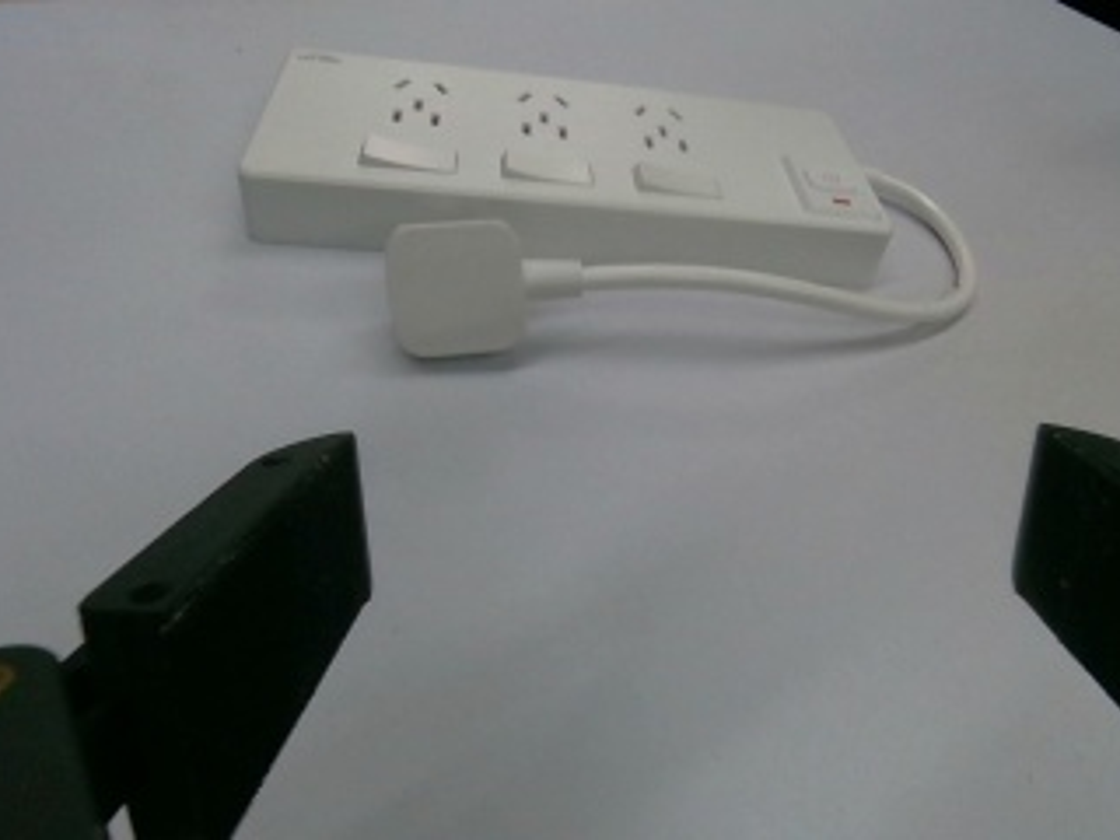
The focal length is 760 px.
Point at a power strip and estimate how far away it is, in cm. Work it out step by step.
Location: (631, 176)
Endpoints: (255, 143), (872, 190)
Size in the image = sqrt((872 - 255)**2 + (190 - 143)**2) = 619 px
Actual size ~ 20.8 cm
Distance from the camera = focal length * actual size / size in the image = 760 * 20.8 / 619 = 25.5 cm
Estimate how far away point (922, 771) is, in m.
0.160
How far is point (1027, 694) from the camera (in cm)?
17.6
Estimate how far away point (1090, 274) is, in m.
0.310
